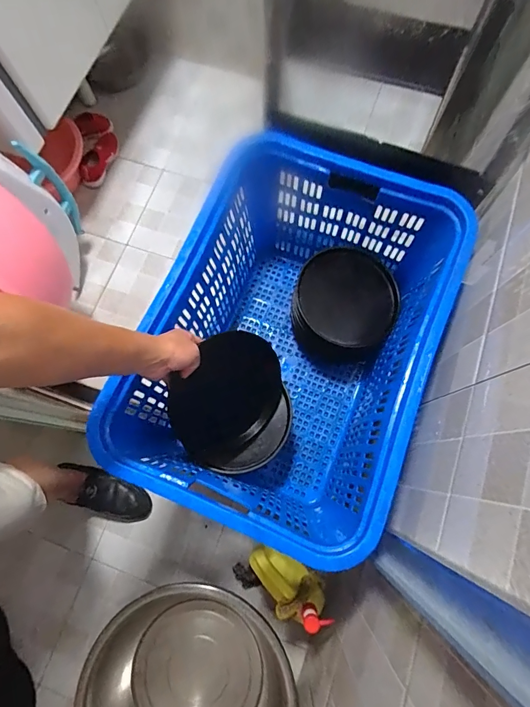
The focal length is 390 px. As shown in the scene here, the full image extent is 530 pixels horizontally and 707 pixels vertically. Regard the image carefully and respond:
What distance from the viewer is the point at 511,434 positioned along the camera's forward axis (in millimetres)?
405

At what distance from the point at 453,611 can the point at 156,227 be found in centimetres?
119.5

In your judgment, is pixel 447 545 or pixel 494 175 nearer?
pixel 447 545

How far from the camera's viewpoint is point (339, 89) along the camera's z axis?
1.325m

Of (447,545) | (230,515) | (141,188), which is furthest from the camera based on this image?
(141,188)

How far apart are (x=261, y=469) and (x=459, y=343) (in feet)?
1.632

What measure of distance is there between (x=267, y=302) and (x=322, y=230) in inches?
8.82

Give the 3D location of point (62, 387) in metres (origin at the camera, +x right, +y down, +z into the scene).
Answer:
(-0.547, 0.092, 1.048)

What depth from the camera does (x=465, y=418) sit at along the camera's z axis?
522 mm

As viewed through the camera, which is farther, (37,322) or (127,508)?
(127,508)

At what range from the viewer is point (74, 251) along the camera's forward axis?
1.083 metres

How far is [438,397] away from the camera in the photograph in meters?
0.641

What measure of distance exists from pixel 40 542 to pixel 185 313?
2.404 feet

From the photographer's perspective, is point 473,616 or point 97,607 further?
point 97,607

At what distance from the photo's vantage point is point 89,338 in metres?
0.427

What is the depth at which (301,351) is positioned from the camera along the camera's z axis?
96.2cm

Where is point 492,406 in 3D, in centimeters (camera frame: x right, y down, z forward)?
(27.3, 6.4, 46.5)

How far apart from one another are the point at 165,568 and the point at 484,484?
2.865ft

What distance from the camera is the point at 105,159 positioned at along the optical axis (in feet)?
4.018

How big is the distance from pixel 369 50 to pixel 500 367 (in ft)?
4.329

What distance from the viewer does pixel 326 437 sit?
90.3cm

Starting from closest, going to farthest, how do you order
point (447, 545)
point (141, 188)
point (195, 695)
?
1. point (447, 545)
2. point (195, 695)
3. point (141, 188)

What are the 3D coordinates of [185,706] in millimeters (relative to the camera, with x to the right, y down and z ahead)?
(-187, 830, 912)
